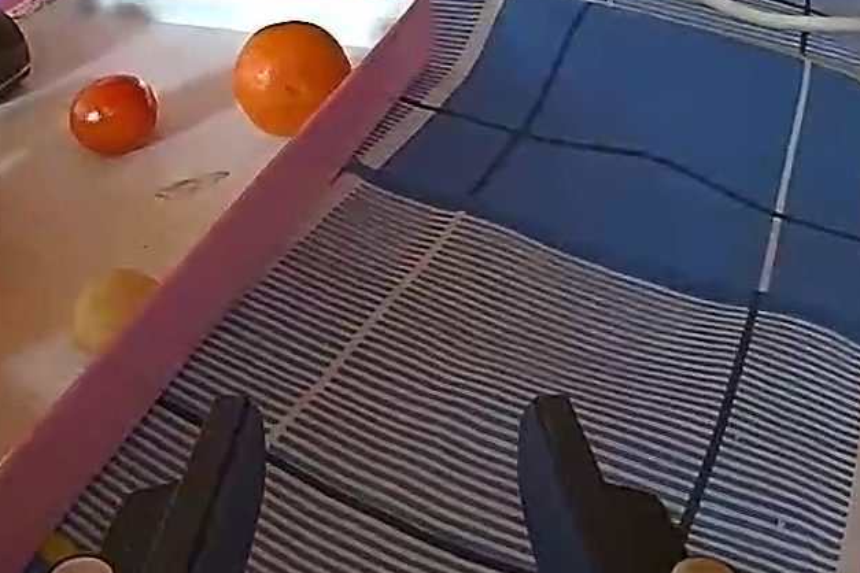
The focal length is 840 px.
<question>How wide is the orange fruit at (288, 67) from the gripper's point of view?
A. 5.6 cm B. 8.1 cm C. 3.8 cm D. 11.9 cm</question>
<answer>C</answer>
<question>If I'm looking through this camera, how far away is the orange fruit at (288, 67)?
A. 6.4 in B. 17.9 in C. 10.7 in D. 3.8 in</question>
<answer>C</answer>
